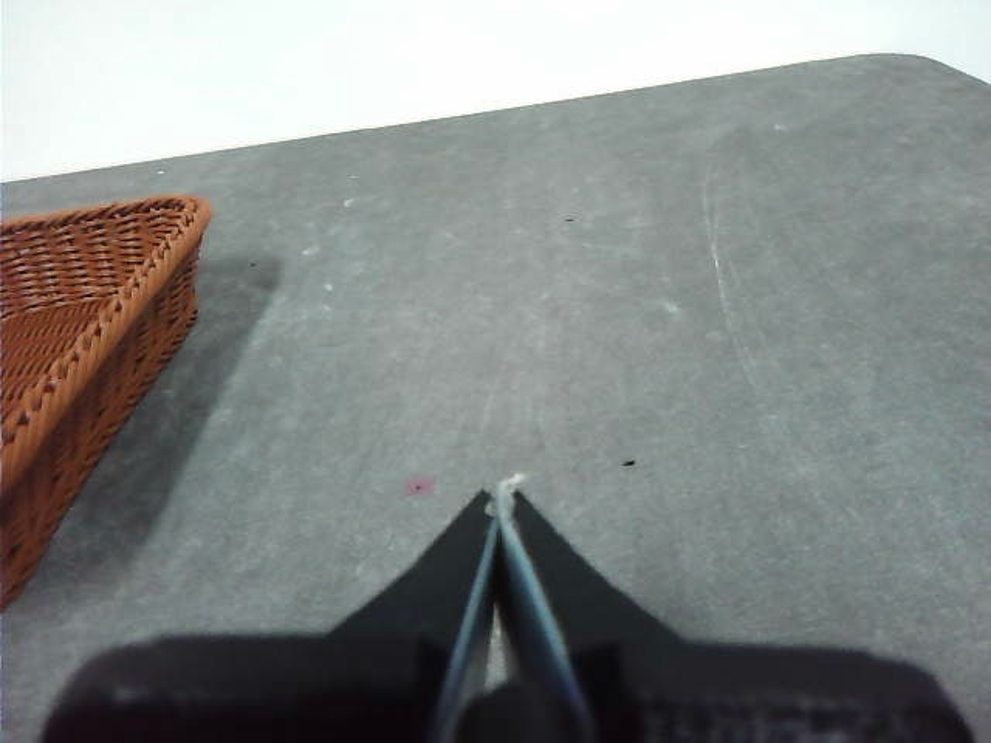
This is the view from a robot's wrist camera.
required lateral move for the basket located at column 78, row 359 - Left
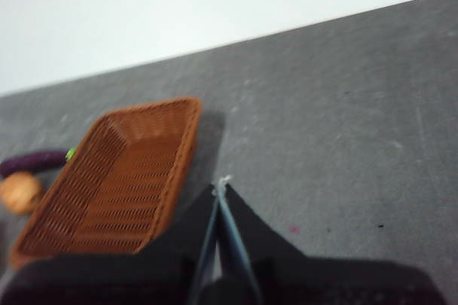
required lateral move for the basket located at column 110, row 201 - Left
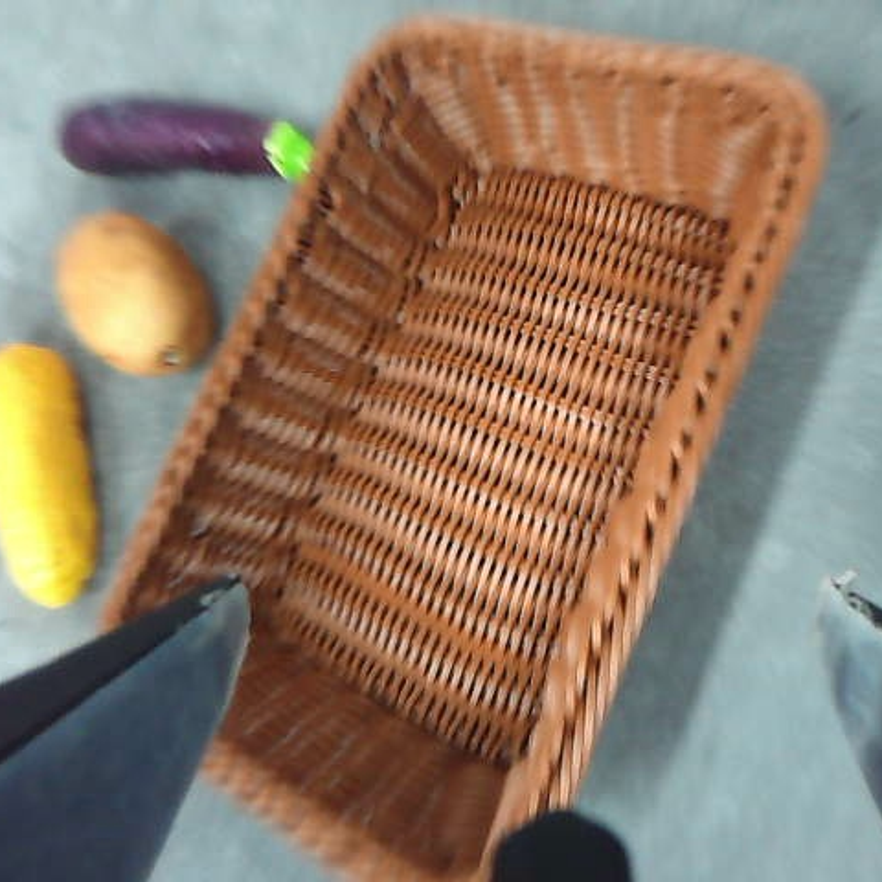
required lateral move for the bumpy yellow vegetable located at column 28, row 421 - Left
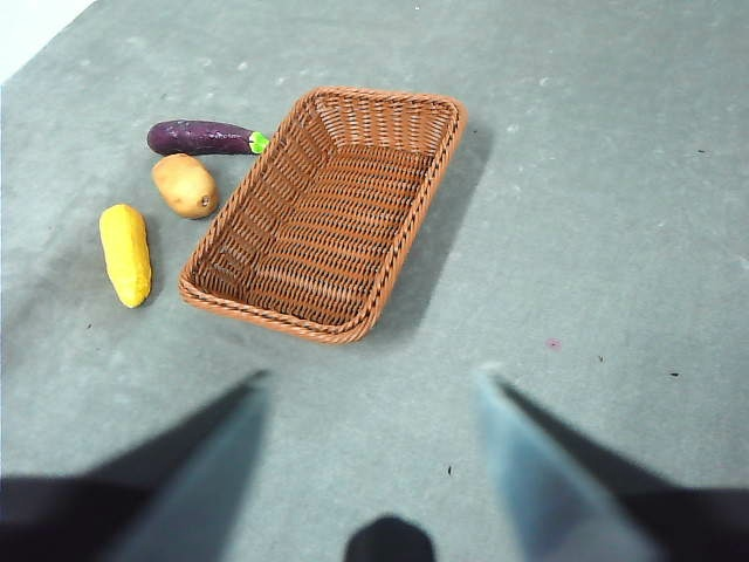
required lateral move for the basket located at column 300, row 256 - Left
